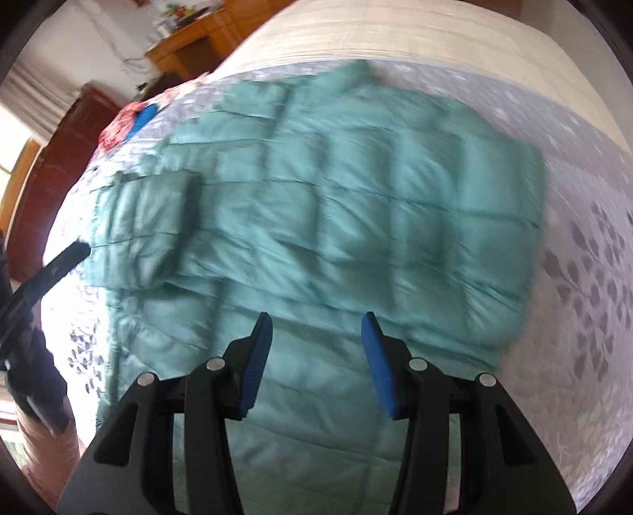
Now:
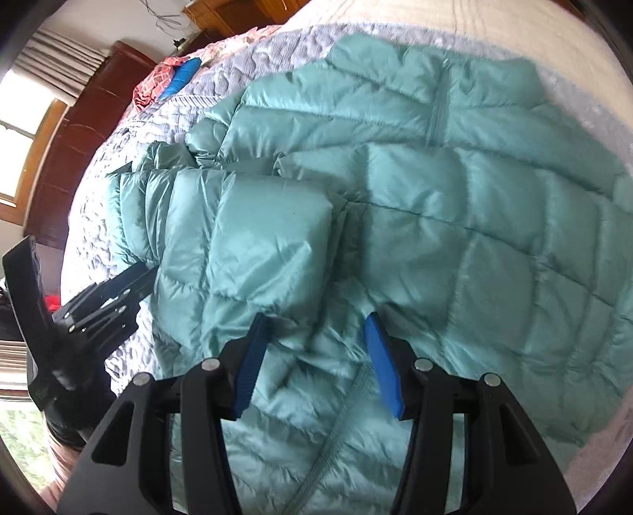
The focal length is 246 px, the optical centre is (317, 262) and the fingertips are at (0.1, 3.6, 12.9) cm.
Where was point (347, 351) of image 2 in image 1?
[204, 270]
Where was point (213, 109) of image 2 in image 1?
[153, 148]
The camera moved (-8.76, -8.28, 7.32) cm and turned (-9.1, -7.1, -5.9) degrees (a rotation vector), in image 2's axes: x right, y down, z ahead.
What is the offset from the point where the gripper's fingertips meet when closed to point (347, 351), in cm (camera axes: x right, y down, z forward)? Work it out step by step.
In image 1: (204, 270)
Lens distortion: small
Without the rotation = (204, 270) rotated by (9.1, 7.1, 5.9) degrees = (240, 222)
Parallax in y = 222 - 351 = -129 px
Pixels from centre = 222 - 262 = -40 px
Depth = (focal length * move down - pixels from centre * move ahead) / parallax = (246 * (-8.28) - (-40) * 7.32) / (-129) = (-2036.88 - (-292.8)) / (-129) = -1744.08 / (-129) = 13.5 cm
Right of the camera ≈ 1.7 cm
Down from the camera ≈ 5.1 cm
Offset = (right, down, depth) - fingertips = (1.7, 5.1, 13.5) - (0.1, 3.6, 12.9) = (1.6, 1.5, 0.6) cm
Would closing now pinch that exact spot? maybe
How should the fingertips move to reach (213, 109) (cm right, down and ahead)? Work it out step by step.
In image 1: (153, 148)
Lens distortion: too large to triangulate
Estimated depth ≈ 20.7 cm
Right of the camera ≈ -11.0 cm
Down from the camera ≈ -16.3 cm
Offset = (right, down, depth) - fingertips = (-11.0, -16.3, 20.7) - (0.1, 3.6, 12.9) = (-11.1, -19.9, 7.8) cm
Would closing now pinch that exact spot? no
